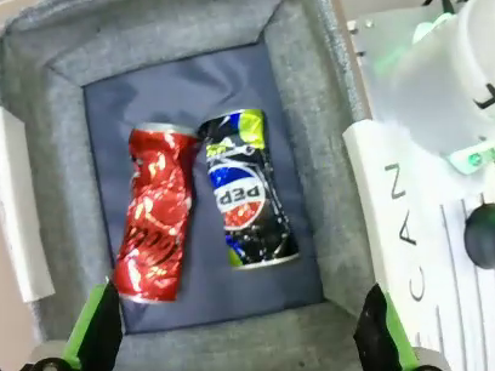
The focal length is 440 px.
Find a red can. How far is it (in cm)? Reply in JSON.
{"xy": [155, 213], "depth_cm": 32.7}
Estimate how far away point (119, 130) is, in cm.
35.7
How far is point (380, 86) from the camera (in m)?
0.414
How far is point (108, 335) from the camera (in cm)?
13.2
